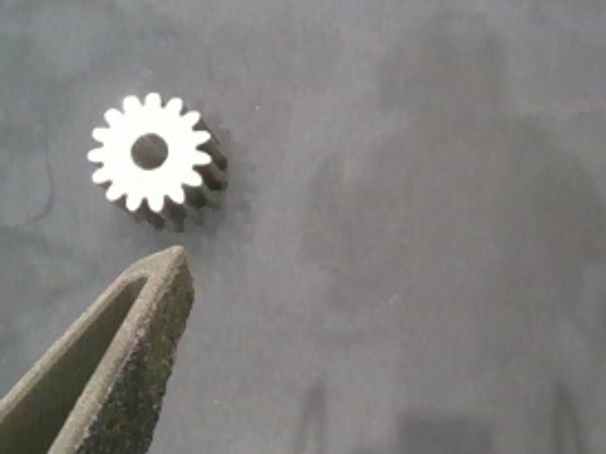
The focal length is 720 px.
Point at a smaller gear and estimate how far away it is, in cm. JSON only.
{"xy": [158, 156], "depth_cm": 30.5}
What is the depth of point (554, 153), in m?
0.32
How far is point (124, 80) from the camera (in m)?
0.33
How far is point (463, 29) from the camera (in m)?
0.33
